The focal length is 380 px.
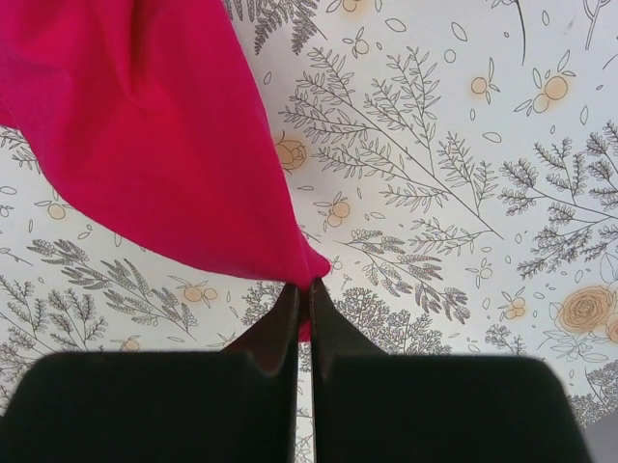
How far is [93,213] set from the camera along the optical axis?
8.05 inches

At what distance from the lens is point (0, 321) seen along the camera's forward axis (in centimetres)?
23.8

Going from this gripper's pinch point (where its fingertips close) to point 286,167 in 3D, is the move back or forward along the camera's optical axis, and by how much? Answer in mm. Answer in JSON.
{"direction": "forward", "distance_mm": 59}

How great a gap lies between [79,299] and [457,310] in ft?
0.803

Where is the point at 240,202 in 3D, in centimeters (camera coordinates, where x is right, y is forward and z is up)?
(-3.4, 18.7, 1.7)

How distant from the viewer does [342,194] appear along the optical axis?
0.710ft

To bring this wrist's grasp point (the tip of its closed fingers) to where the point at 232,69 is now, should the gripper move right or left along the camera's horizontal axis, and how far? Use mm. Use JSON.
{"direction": "left", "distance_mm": 34}

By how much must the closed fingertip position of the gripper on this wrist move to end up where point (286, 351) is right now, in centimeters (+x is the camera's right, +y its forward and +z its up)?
(-0.3, -7.0, -0.5)

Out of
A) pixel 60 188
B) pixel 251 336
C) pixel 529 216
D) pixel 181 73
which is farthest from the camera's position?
pixel 529 216

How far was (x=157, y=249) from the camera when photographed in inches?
8.41

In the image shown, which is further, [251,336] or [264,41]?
[264,41]

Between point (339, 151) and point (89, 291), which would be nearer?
point (339, 151)

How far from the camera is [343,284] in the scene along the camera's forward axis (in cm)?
24.2

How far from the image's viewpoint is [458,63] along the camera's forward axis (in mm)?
191

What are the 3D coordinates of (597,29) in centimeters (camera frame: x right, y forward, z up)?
(14.4, 18.8, 10.3)

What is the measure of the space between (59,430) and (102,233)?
0.214 meters

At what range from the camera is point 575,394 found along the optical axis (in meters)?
0.297

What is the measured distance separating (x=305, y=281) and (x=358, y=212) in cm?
9.2

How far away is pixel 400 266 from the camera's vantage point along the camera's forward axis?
23.9 centimetres

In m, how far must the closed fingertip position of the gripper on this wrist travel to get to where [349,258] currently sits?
0.089

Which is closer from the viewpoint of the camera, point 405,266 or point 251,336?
point 251,336

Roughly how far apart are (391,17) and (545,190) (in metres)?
0.134

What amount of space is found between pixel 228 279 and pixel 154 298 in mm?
49

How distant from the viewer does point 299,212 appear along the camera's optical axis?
0.721 feet

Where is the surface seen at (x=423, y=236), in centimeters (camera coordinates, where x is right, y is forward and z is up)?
(6.9, 23.1, -0.1)

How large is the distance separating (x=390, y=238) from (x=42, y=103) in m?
0.195

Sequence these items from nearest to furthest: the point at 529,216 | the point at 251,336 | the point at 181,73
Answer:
the point at 251,336 → the point at 181,73 → the point at 529,216
